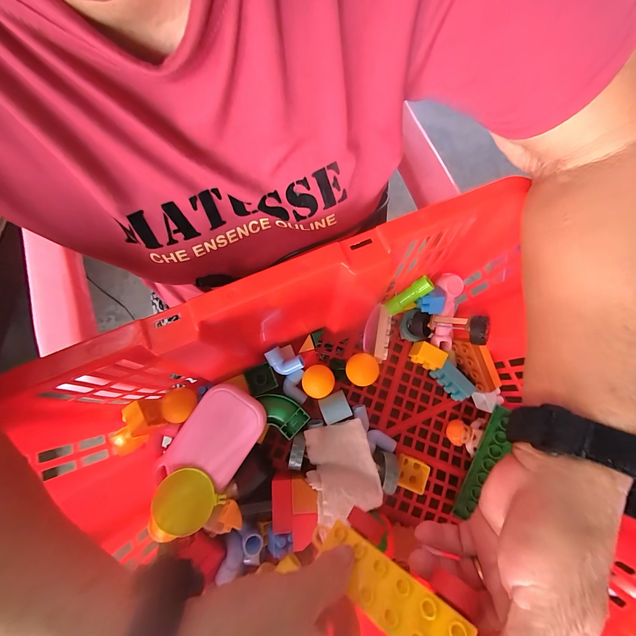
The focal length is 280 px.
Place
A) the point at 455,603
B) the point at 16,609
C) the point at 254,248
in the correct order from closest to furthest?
the point at 16,609 → the point at 455,603 → the point at 254,248

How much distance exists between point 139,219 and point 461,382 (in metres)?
0.351

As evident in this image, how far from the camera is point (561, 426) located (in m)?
0.160

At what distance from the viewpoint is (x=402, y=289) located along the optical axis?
0.323 meters

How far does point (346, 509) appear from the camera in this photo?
0.909ft

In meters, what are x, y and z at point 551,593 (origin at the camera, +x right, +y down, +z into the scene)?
(0.108, 0.127, 0.131)

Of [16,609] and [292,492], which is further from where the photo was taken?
[292,492]

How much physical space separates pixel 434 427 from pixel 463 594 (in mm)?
184

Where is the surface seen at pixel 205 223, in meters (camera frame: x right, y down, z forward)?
(-0.090, -0.076, 0.228)

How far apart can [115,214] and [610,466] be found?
324mm

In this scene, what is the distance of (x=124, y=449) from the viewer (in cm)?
28.6

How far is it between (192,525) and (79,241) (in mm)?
272

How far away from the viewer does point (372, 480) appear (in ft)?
0.949

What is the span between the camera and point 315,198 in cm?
23.0

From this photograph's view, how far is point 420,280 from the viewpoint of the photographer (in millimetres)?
312

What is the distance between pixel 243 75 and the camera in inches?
6.31

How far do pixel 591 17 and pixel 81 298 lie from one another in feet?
1.597

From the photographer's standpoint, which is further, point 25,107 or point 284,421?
point 284,421

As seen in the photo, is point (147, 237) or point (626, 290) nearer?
point (626, 290)

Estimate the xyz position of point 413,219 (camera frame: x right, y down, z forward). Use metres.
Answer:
(0.076, -0.078, 0.226)

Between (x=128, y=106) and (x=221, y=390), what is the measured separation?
0.792 ft

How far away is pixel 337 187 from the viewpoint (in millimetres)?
230

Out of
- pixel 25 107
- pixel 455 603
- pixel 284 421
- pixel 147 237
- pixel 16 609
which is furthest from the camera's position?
pixel 284 421
